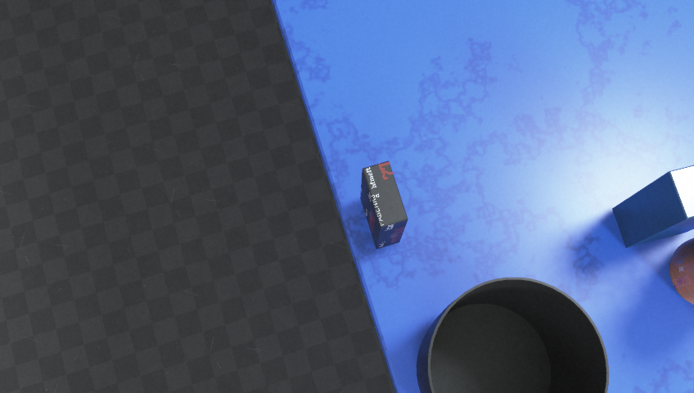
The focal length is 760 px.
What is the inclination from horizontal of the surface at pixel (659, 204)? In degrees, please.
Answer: 90
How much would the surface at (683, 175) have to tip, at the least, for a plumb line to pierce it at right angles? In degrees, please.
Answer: 0
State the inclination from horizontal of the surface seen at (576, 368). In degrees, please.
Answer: 88
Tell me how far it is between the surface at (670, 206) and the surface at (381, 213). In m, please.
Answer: 0.186
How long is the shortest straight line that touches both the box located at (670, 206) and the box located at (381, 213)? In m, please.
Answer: 0.165
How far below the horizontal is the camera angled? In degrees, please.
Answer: 76
